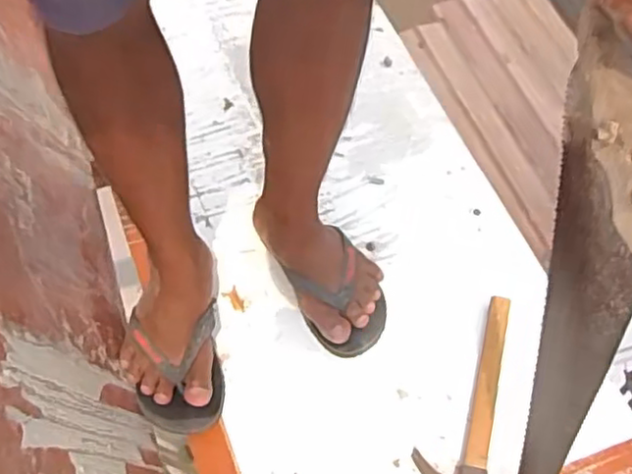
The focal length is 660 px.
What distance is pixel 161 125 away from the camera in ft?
2.06

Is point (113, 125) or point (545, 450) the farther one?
point (113, 125)

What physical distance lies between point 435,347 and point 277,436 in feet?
0.70

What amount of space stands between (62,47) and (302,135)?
0.722ft

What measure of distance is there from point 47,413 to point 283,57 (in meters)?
0.38

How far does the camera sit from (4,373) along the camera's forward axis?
0.55 metres

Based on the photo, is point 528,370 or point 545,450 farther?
point 528,370

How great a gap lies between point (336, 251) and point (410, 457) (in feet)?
0.82

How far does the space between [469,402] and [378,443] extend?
113mm

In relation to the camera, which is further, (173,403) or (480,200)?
(480,200)

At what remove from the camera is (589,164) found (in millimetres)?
446

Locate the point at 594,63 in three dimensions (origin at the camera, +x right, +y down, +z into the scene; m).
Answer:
(0.167, -0.101, 0.422)

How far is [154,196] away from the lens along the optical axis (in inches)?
25.25

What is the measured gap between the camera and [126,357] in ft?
2.43

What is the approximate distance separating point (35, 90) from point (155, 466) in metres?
0.53

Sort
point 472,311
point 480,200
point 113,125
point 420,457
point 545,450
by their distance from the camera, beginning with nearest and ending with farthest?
point 545,450 → point 113,125 → point 420,457 → point 472,311 → point 480,200

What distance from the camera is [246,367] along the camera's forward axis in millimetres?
764

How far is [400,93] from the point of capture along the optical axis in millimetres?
994

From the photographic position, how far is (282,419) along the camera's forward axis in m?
0.73

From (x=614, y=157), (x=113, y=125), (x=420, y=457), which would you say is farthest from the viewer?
(x=420, y=457)

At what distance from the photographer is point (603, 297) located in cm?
44.9

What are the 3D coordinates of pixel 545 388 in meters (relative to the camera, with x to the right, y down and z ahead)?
(0.191, 0.126, 0.538)

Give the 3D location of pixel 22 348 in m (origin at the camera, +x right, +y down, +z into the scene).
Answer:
(-0.266, 0.102, 0.594)
